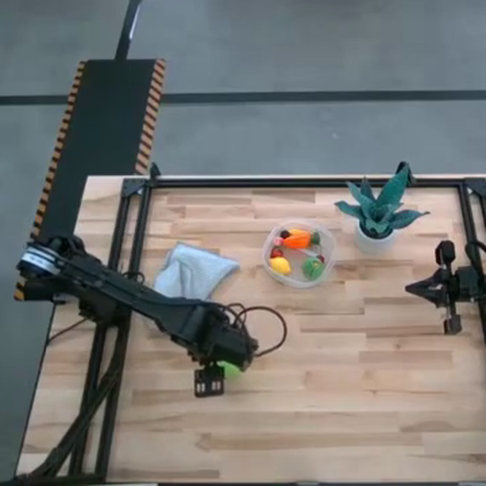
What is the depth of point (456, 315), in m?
0.815
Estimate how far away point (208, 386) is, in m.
0.803
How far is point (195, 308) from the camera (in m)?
0.697
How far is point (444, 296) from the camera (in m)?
0.830
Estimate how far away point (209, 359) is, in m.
0.821
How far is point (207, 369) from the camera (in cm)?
82.6
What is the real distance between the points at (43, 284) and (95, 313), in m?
0.239
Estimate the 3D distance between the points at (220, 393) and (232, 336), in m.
0.140
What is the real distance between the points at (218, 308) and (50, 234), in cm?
33.8
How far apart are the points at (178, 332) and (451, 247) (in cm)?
54.6
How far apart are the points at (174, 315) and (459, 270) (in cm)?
51.4
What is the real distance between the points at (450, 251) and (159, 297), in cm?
55.7
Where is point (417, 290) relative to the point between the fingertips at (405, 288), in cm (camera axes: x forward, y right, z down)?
-1.3, 2.1, 0.4
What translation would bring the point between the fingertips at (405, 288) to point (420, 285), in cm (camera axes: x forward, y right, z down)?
-0.6, 2.8, -0.6
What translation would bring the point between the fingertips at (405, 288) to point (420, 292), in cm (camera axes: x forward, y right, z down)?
-1.5, 2.6, 0.7
